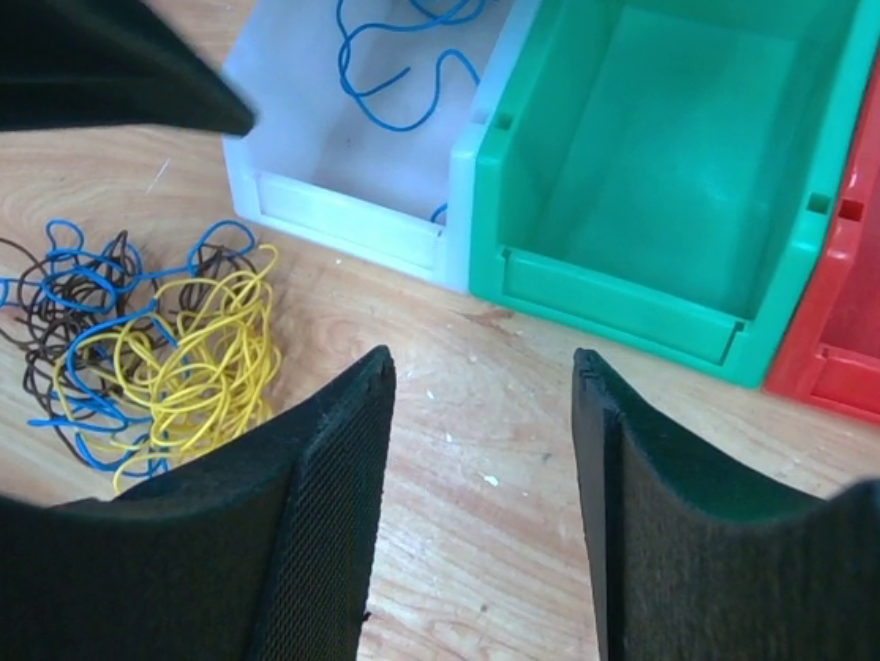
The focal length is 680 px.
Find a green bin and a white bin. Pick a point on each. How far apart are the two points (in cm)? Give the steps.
Green bin: pixel (664, 154), depth ≈ 31.4 cm
White bin: pixel (329, 158), depth ≈ 34.7 cm
Offset in the image plane ≈ 16.4 cm
Depth offset = 34.7 - 31.4 = 3.3 cm
Straight-line distance = √(offset in the image plane² + depth offset²) = √(16.4² + 3.3²) = 16.7 cm
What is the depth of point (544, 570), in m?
0.277
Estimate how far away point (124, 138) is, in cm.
37.9
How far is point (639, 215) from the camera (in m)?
0.309
